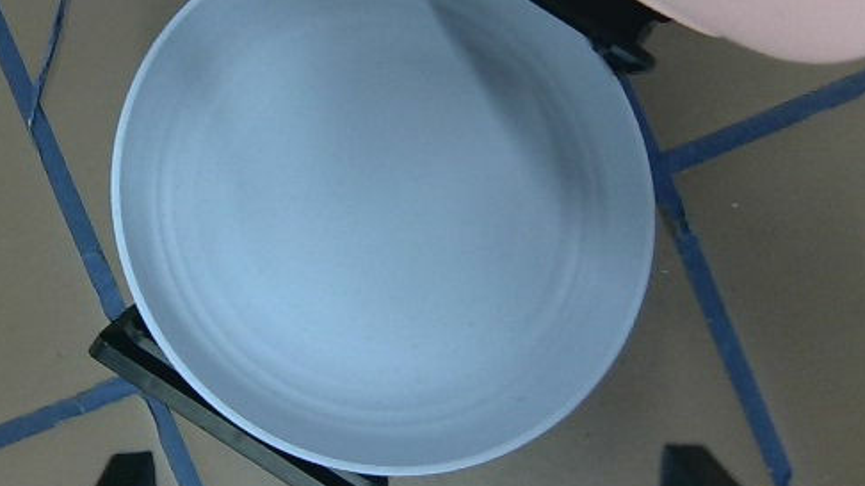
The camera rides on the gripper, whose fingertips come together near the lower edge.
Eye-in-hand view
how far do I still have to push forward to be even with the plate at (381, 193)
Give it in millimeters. about 185 millimeters
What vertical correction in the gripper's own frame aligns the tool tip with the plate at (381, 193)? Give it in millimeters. up 29 millimeters
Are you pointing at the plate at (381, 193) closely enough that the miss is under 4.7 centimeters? yes
